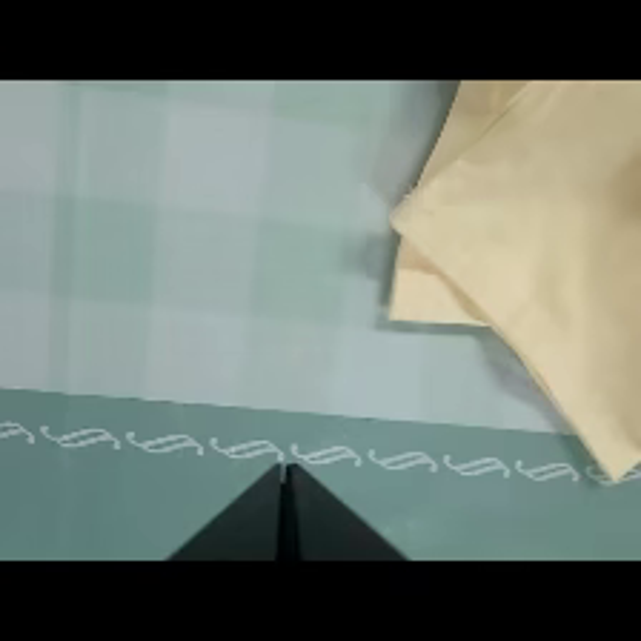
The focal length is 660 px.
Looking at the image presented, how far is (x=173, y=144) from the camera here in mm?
263

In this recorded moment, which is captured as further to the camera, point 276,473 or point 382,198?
point 382,198

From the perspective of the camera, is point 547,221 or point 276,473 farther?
point 547,221

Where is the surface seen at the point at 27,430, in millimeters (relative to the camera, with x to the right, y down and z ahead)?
(-109, 32, 284)

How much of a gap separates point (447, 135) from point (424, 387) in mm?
111

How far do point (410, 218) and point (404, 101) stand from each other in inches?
1.87

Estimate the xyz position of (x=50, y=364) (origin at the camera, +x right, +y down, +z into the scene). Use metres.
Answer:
(-0.097, 0.004, 0.279)

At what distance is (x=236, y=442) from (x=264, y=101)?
146 millimetres

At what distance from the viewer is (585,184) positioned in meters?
0.285

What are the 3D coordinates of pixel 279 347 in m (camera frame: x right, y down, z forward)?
(0.000, -0.004, 0.291)

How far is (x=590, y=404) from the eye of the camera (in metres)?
0.318

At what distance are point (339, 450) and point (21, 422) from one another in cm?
14.2

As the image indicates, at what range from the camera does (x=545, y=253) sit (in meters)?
0.297

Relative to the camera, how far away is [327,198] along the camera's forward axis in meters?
0.277

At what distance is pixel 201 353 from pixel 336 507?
0.465 feet

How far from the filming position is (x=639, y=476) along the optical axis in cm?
33.2

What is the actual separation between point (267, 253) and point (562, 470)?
0.601 feet

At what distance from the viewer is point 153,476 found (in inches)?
11.66

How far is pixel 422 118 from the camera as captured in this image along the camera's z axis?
0.274m

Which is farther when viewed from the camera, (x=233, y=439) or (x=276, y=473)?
(x=233, y=439)

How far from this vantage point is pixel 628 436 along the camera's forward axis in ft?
1.027
